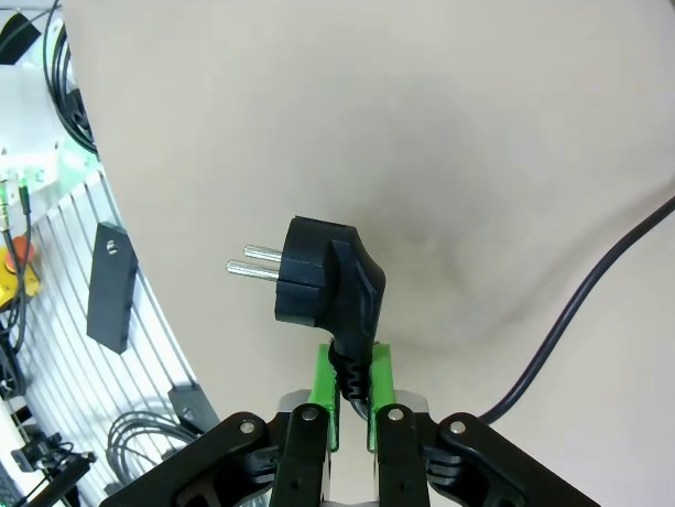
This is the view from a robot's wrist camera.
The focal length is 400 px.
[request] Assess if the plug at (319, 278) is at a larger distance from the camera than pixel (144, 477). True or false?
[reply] true
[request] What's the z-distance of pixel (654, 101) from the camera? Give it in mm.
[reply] approx. 165 millimeters
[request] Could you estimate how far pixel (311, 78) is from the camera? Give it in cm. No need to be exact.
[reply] approx. 20 centimeters
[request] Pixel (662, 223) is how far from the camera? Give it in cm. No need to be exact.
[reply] approx. 18 centimeters
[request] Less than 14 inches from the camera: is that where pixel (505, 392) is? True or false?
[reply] true
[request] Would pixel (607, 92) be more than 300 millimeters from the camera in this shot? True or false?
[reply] false
